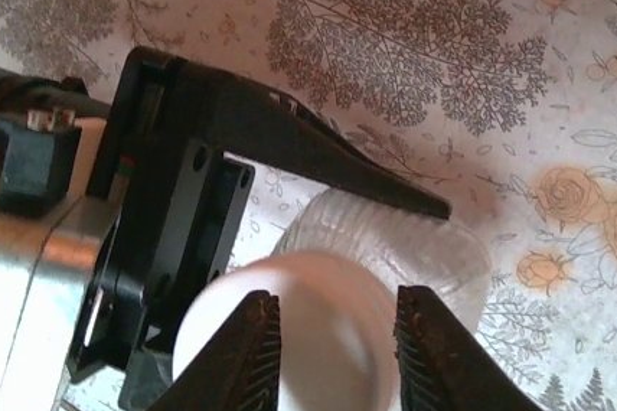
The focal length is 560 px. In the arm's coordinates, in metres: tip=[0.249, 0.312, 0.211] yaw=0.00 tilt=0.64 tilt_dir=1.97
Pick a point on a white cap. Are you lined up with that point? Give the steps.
White cap: pixel (336, 359)
Spot straight below the gripper: (341, 315)
Error right in the picture ≈ -0.001 m
Error up in the picture ≈ -0.007 m
Picture right, in the arm's axes = (cos(yaw), sin(yaw)) = (cos(0.00), sin(0.00)) = (1.000, 0.000)
Picture up, in the arm's axes = (-sin(yaw), cos(yaw)) = (0.000, 1.000)
Move = error right × picture right + error up × picture up = -0.001 × (1.000, 0.000) + (-0.007) × (0.000, 1.000) = (-0.001, -0.007) m
New position = tip + move = (0.249, 0.312) + (-0.001, -0.007) = (0.248, 0.305) m
Distance to move = √((-0.001)² + (-0.007)²) = 0.007 m
Lined up (within 0.02 m)? 0.007 < 0.02, so yes
